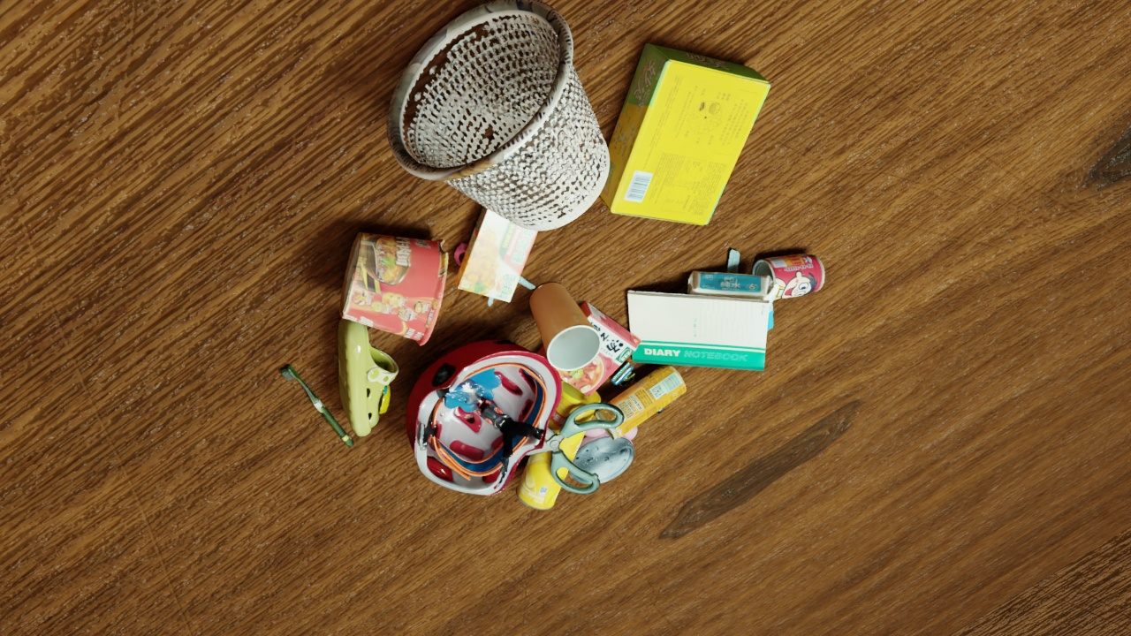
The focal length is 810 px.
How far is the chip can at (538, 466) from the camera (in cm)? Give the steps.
Edges: (580, 391), (529, 507)
Actual size parallel to the image plane ≈ 20.5 cm
Size in pixels = √((580 - 529)² + (507 - 391)²) = 127 px
Depth = focal length · actual size / size in pixels = 810 · 20.5 / 127 = 130.7 cm
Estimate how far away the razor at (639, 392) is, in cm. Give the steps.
Edges: (613, 404), (669, 365)
Actual size parallel to the image plane ≈ 11.4 cm
Size in pixels = √((669 - 613)² + (404 - 365)²) = 68 px
Depth = focal length · actual size / size in pixels = 810 · 11.4 / 68 = 135.8 cm
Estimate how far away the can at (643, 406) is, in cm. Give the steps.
Edges: (609, 430), (683, 380)
Actual size parallel to the image plane ≈ 14.5 cm
Size in pixels = √((683 - 609)² + (430 - 380)²) = 89 px
Depth = focal length · actual size / size in pixels = 810 · 14.5 / 89 = 132.0 cm
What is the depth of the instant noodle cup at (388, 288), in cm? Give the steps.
Edges: (404, 236), (385, 331)
Actual size parallel to the image plane ≈ 12.1 cm
Size in pixels = √((404 - 385)² + (331 - 236)²) = 97 px
Depth = focal length · actual size / size in pixels = 810 · 12.1 / 97 = 101.0 cm
